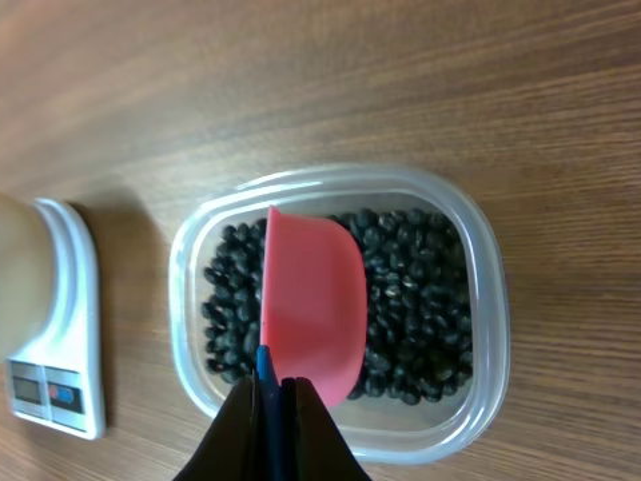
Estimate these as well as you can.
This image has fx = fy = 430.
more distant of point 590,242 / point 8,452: Point 8,452
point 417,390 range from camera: 199 millimeters
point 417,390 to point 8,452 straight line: 515 millimeters
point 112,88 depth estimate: 378 millimeters
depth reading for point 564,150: 209 millimeters
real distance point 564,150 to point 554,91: 28 millimeters
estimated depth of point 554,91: 211 millimeters
